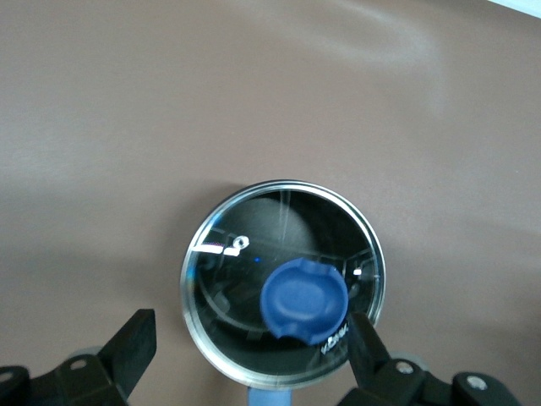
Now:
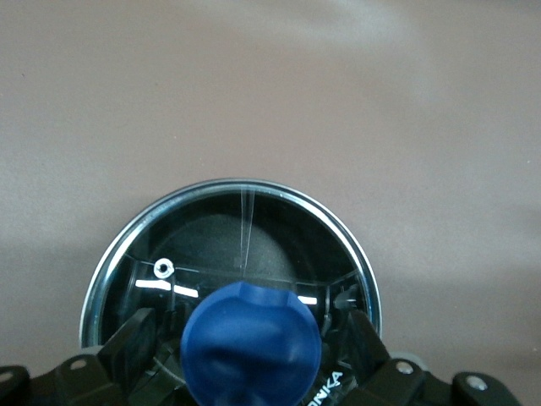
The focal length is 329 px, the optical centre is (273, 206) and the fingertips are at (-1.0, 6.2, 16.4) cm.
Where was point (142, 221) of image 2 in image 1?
[223, 208]
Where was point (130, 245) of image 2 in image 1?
[214, 223]
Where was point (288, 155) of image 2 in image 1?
[322, 153]
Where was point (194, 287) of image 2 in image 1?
[249, 254]
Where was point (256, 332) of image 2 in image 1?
[307, 290]
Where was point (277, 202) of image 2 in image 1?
[319, 199]
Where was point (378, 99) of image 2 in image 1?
[399, 109]
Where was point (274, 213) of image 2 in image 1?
[310, 203]
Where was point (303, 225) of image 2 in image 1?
[332, 214]
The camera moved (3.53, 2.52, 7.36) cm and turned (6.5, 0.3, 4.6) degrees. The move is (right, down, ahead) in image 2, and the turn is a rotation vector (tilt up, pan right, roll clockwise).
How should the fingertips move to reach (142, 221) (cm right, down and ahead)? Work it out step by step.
Match in image 1: (223, 208)
Lens distortion: small
Corrected for the turn = (223, 208) rotated by (-6.5, -0.3, -4.6) degrees = (223, 250)
Disparity in x = 223 - 142 = 81 px
Pixels from centre = 223 - 273 = -50 px
Depth = (focal length × move right - pixels from centre × move ahead) / disparity = (329 × 3.53 - (-50) × 7.36) / 81 = (1161.37 - (-368)) / 81 = 1529.37 / 81 = 18.9 cm
Right of the camera = (x - centre x) × depth / focal length = (142 - 273) × 18.9 / 329 = -7.5 cm
Down from the camera = (y - centre y) × depth / focal length = (221 - 206) × 18.9 / 329 = 0.9 cm
From the fingertips = (right, down, depth) - fingertips = (-7.5, 0.9, 18.9) - (-1.0, 6.2, 16.4) = (-6.5, -5.3, 2.5) cm
Between the fingers? no
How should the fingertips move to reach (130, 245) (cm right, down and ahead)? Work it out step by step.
Match in image 1: (214, 223)
Lens distortion: small
Corrected for the turn = (214, 223) rotated by (-6.5, -0.3, -4.6) degrees = (215, 266)
Disparity in x = 215 - 130 = 85 px
Pixels from centre = 215 - 273 = -58 px
Depth = (focal length × move right - pixels from centre × move ahead) / disparity = (329 × 3.53 - (-58) × 7.36) / 85 = (1161.37 - (-426.88)) / 85 = 1588.25 / 85 = 18.7 cm
Right of the camera = (x - centre x) × depth / focal length = (130 - 273) × 18.7 / 329 = -8.1 cm
Down from the camera = (y - centre y) × depth / focal length = (245 - 206) × 18.7 / 329 = 2.2 cm
From the fingertips = (right, down, depth) - fingertips = (-8.1, 2.2, 18.7) - (-1.0, 6.2, 16.4) = (-7.1, -4.0, 2.3) cm
Between the fingers? no
